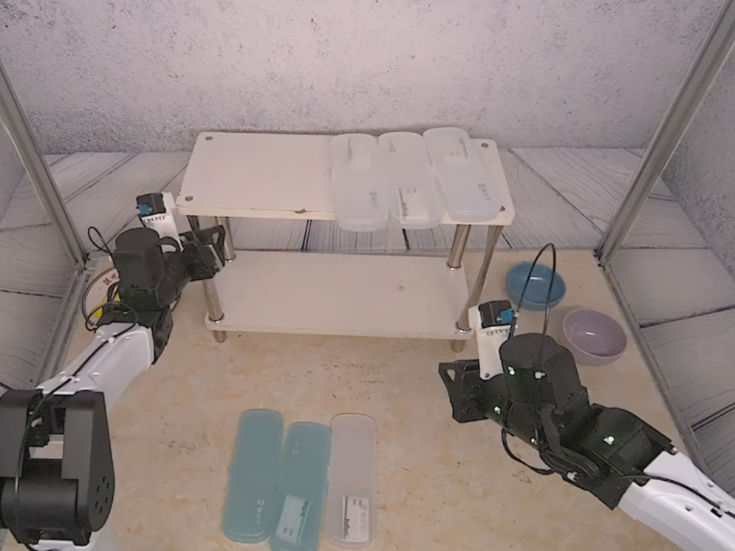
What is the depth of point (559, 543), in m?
0.844
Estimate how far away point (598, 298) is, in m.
1.157
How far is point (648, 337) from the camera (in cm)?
114.0
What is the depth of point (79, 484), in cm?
49.0
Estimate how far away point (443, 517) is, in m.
0.868
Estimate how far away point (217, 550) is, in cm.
83.8
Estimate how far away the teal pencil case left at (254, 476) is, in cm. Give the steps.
Edges: (245, 543), (262, 409)
Real size ≈ 22.1 cm
Size in the image = sqrt((262 - 245)^2 + (543 - 409)^2) = 135 px
Focal length ≈ 560 px
Distance from the camera = focal length * real size / size in the image = 560 * 22.1 / 135 = 91.7 cm
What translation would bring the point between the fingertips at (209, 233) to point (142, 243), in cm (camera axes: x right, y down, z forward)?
-4.9, 3.5, -20.1
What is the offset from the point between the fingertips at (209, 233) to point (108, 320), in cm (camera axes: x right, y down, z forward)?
-8.4, 13.4, -22.4
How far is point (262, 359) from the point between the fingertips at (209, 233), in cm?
27.8
